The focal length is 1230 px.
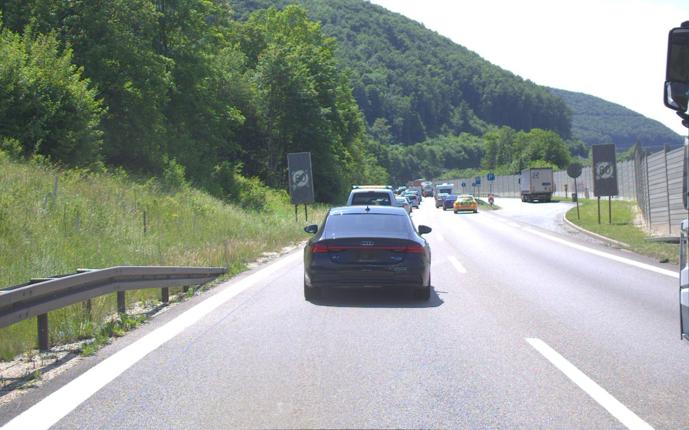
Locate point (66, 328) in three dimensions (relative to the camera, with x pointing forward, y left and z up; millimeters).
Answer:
(13392, 2999, -1273)

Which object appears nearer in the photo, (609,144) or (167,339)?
(167,339)

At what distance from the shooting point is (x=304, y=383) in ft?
33.0

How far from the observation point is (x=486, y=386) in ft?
33.1

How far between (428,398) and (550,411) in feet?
3.28

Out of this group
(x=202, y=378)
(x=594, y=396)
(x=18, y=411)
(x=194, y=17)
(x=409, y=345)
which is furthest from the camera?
(x=194, y=17)

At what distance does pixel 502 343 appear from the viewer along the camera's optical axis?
43.1 feet

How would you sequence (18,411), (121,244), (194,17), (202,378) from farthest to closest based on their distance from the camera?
(194,17) > (121,244) > (202,378) > (18,411)

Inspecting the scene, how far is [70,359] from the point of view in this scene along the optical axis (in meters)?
11.6

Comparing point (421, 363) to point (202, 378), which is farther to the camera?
point (421, 363)

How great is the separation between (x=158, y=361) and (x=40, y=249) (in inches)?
493

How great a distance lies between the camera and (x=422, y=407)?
9.01 m

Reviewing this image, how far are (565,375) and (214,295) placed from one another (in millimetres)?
9248

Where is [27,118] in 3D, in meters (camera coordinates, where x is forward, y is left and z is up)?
(42.18, 10.78, 3.15)

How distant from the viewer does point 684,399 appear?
375 inches

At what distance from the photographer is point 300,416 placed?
28.4 feet

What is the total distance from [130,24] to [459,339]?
42907mm

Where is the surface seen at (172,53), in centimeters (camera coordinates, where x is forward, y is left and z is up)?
(6031, 830, 765)

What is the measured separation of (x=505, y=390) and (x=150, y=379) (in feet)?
9.61

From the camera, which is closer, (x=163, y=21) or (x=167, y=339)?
(x=167, y=339)

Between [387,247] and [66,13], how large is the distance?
37081 millimetres

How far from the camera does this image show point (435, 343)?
13037mm

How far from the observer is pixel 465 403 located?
9.18m
